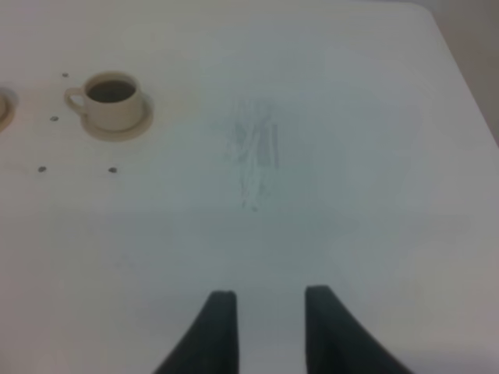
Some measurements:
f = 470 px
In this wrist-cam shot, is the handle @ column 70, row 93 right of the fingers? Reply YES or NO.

NO

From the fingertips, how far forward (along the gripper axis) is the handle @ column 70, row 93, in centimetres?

39.6

